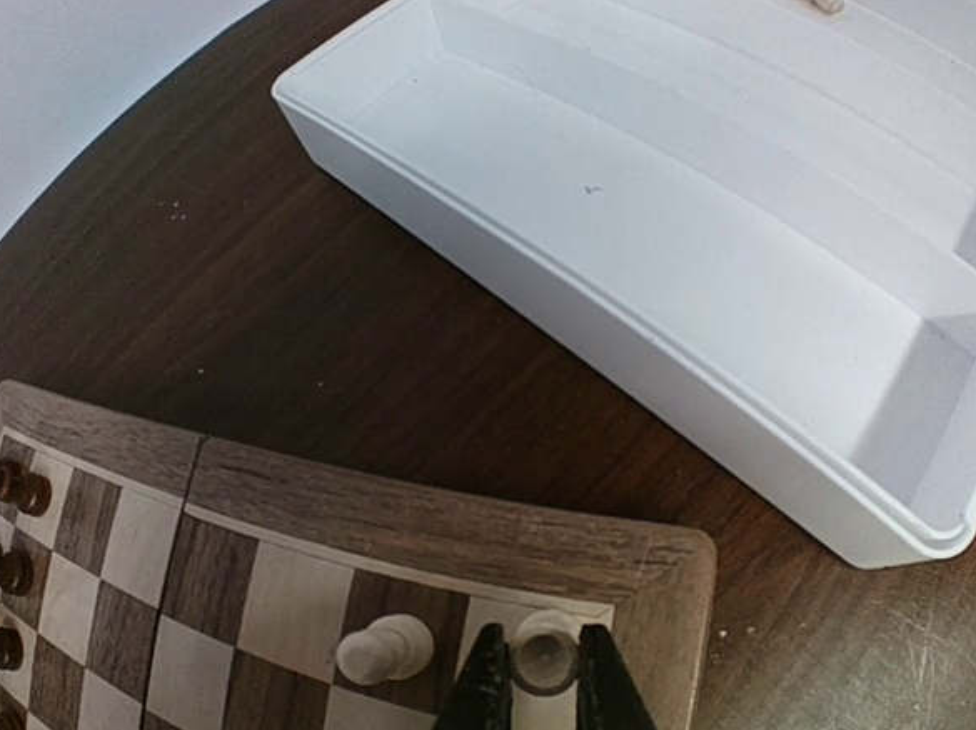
side-to-side offset of the board at x=207, y=567 from fingertips
In cm, please. Positive means left.
9.2
side-to-side offset of the white tray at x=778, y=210 from fingertips
In cm, please. Count left as positive.
-8.0
I want to know how far the white tray is from the camera. In cm, please.
17.7
In the eye-in-hand camera, how far vertically is the white tray from the gripper's approach line (cm)? Use signs: + is down.
-6.0
